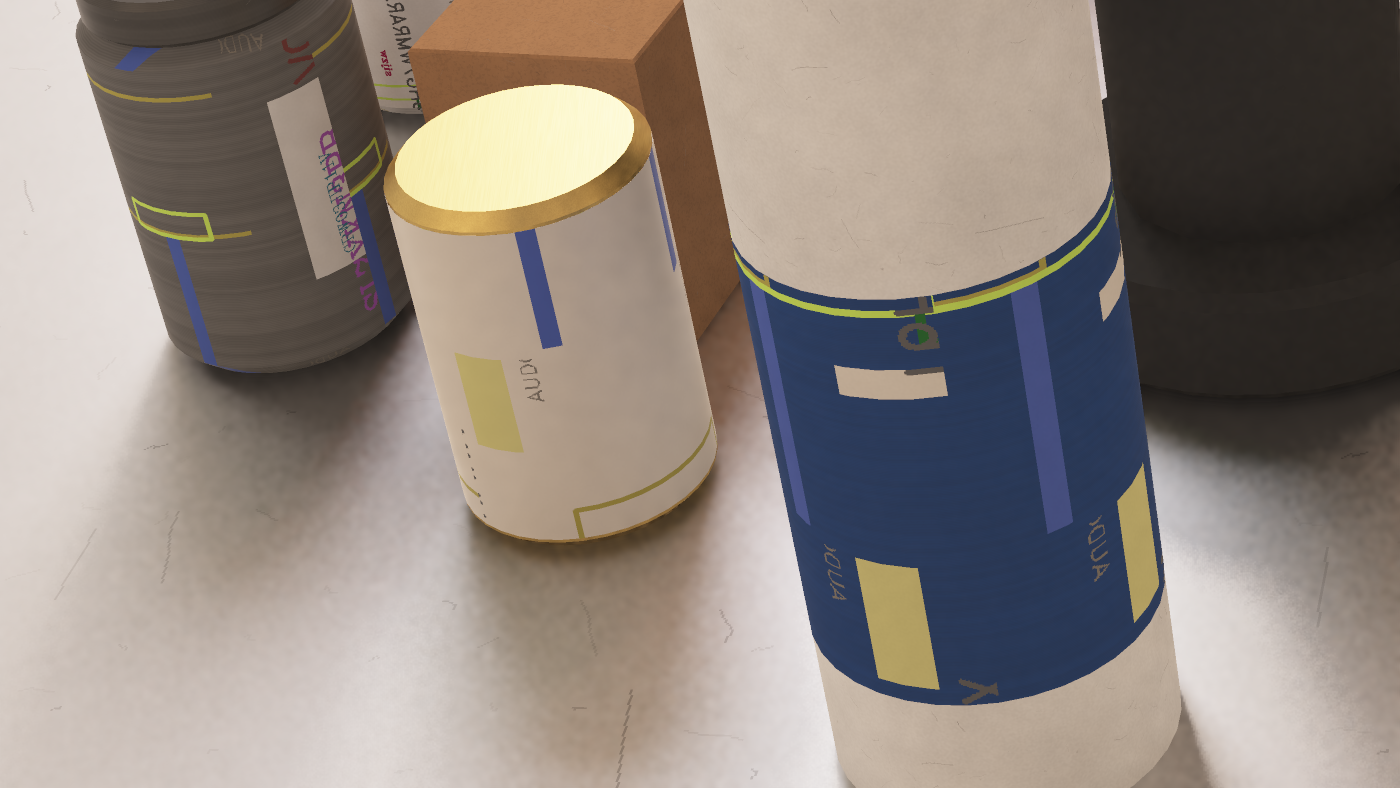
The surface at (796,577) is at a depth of 0.960 metres.
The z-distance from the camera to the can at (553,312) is 0.944 metres.
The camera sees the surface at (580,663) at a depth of 0.946 metres.
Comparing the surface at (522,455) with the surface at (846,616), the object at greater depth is the surface at (522,455).
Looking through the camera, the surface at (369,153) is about 1.075 metres away.
